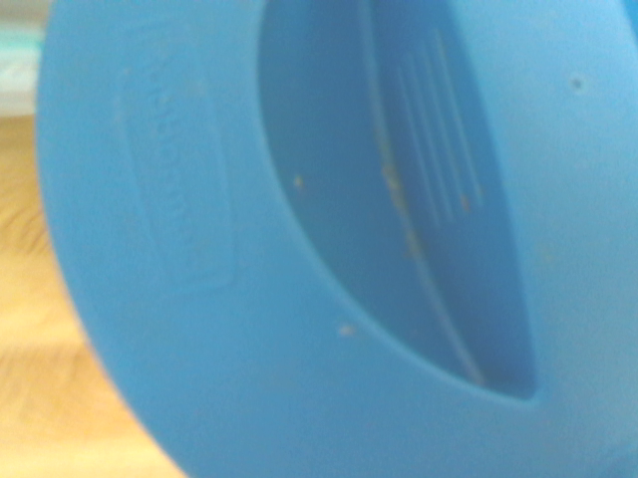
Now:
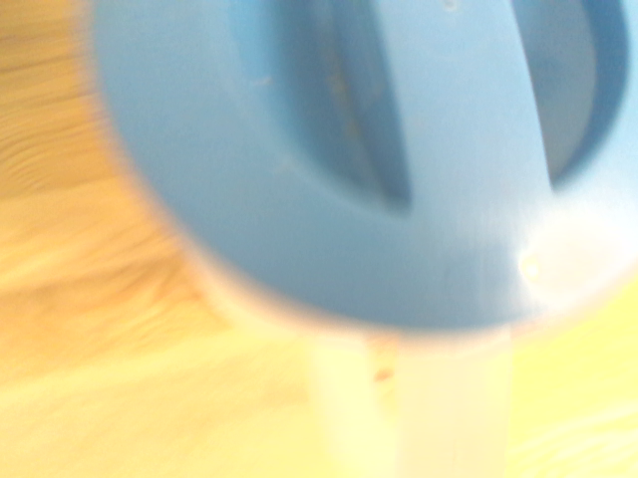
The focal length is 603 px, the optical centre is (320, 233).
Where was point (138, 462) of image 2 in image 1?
out of view
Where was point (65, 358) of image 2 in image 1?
[102, 396]
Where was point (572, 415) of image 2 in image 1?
out of view
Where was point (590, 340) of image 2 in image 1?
out of view
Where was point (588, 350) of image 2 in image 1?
out of view
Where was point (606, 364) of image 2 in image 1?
out of view
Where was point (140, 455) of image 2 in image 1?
out of view
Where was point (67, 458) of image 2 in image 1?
out of view
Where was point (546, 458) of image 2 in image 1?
out of view
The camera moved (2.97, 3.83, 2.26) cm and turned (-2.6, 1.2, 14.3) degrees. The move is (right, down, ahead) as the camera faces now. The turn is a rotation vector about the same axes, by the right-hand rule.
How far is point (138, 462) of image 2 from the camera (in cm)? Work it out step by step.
In image 1: out of view, so can't triangulate
Depth by eye ≈ 32.4 cm
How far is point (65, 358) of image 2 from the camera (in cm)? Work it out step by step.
In image 1: (102, 396)
Lens distortion: small
Without the rotation = (102, 396) rotated by (2.6, -1.2, -14.3) degrees = (134, 418)
Shift in x = 134 - 65 = 69 px
Pixels from centre = 134 - 320 = -186 px
Depth = (focal length * move right - pixels from centre * move ahead) / shift = (603 * 2.97 - (-186) * 2.26) / 69 = (1790.91 - (-420.36)) / 69 = 2211.27 / 69 = 32.0 cm
